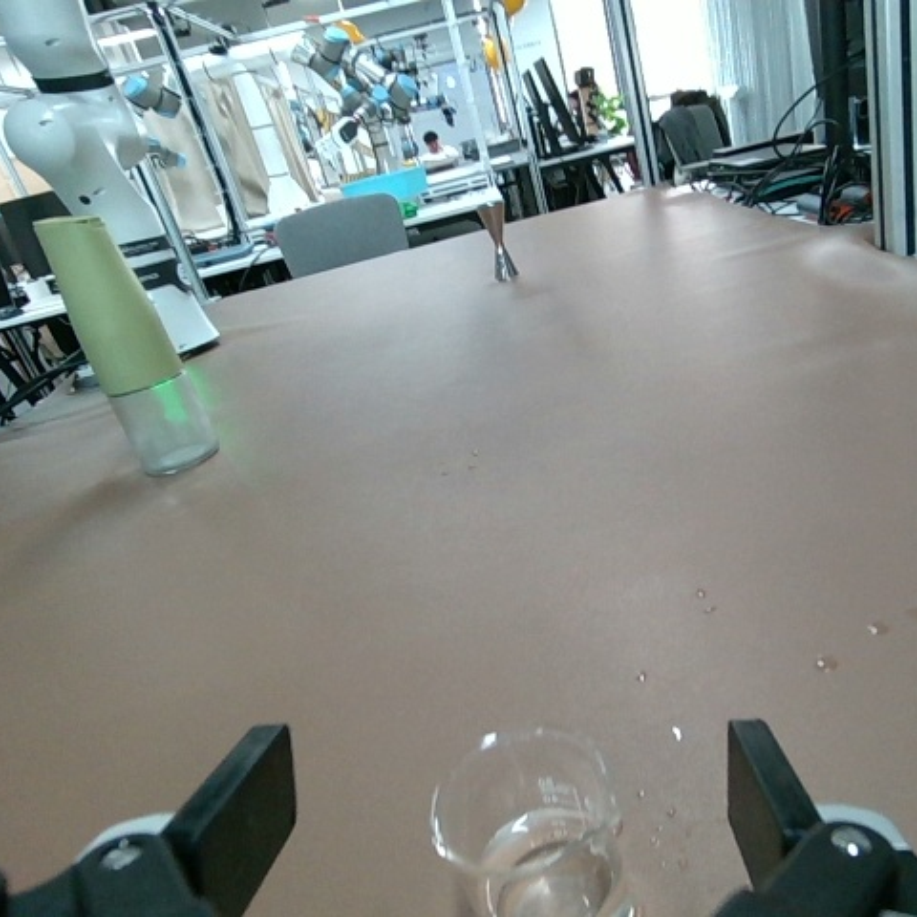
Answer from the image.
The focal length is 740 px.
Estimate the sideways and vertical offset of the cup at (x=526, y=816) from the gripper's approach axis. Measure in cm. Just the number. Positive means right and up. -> -0.1, -7.9
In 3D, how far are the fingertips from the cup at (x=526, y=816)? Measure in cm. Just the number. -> 12.1
